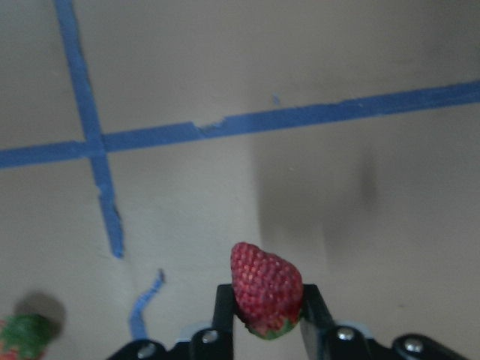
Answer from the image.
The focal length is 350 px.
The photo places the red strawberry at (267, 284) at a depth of 13.6 centimeters.
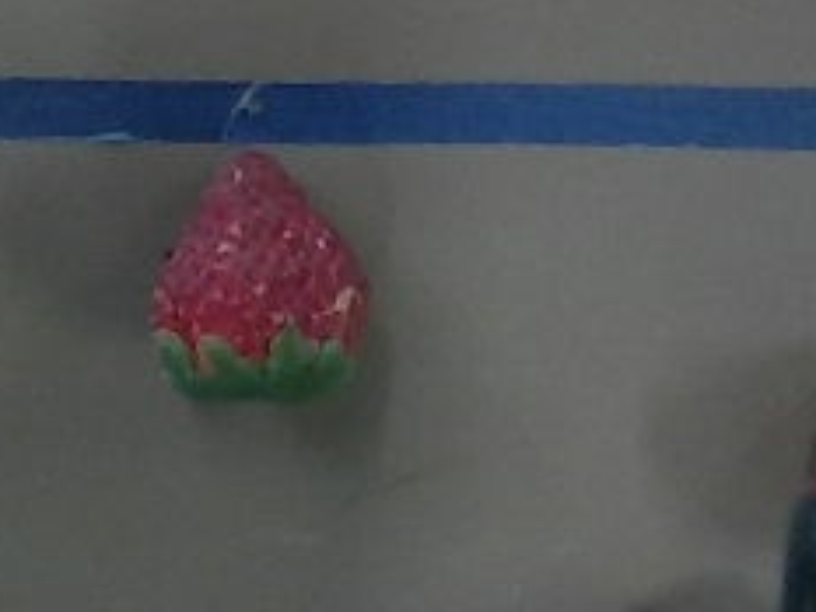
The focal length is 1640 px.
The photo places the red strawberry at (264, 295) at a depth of 22.8 centimeters.
